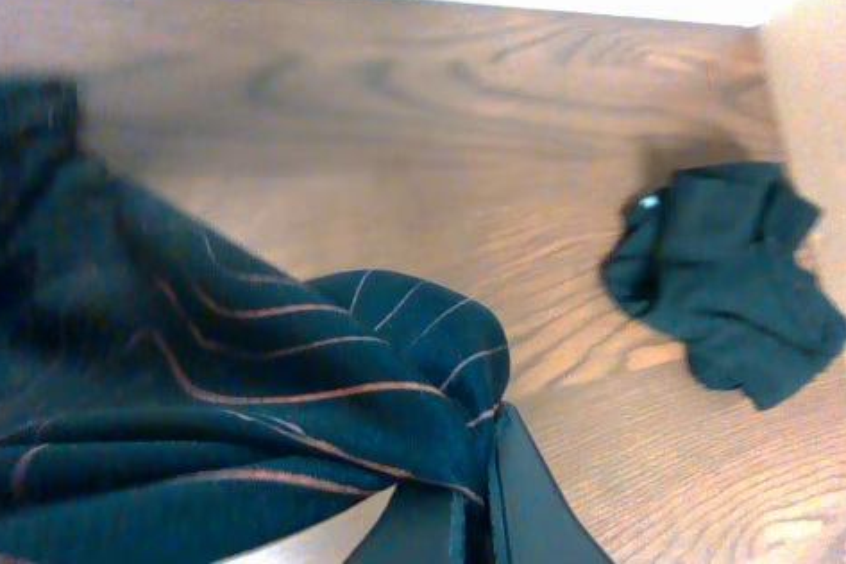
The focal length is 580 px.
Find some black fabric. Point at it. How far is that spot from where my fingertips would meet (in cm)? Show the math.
Where the fingertips would meet: pixel (470, 452), depth: about 9.5 cm
Black fabric: pixel (705, 278), depth: about 48.5 cm
Forward = object depth - fingertip depth = 48.5 - 9.5 = 39.0 cm
Right of the fingertips: about 19.6 cm
Down from the fingertips: about -0.2 cm
Distance = sqrt(forward^2 + right^2 + down^2) = sqrt(39.0^2 + 19.6^2 + (-0.2)^2) = 43.6 cm
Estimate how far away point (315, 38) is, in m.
0.46
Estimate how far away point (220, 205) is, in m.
0.41
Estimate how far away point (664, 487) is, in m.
0.49
